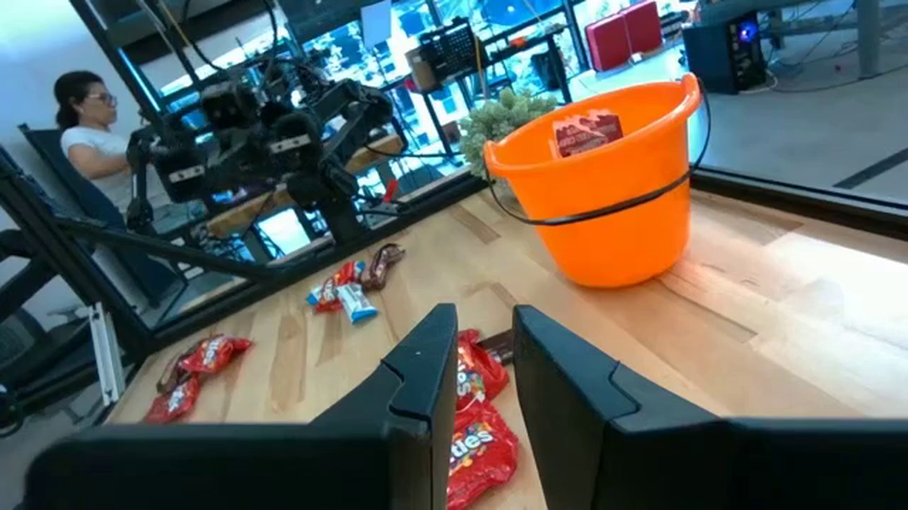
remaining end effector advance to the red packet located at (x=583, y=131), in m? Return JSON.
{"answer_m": 0.363}
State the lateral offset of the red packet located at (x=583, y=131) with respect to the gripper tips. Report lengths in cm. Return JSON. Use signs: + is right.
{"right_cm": 11.6}
